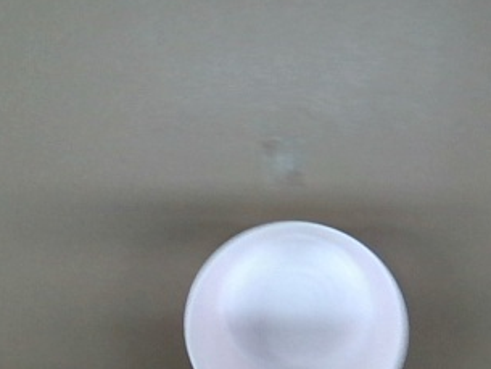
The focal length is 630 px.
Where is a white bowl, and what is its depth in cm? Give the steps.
Location: (293, 310)
Edge pixels: (185, 328), (406, 328)
Apparent span = 406 − 185 = 221 px
Actual span ≈ 12.7 cm
Depth = focal length × actual span / apparent span = 630 × 12.7 / 221 = 36.2 cm
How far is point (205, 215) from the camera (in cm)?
38.5
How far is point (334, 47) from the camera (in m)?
0.37
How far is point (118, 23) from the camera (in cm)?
37.1
